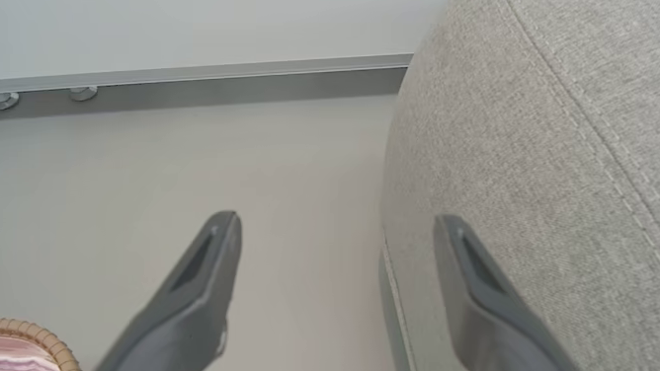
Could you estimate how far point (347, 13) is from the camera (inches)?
22.4 inches
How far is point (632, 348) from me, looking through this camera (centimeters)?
14.2 centimeters
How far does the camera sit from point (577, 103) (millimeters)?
185 millimeters
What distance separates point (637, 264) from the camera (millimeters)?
148 millimeters
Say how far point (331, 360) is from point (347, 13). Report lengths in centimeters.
38.5 centimeters
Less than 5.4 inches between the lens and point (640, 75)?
no
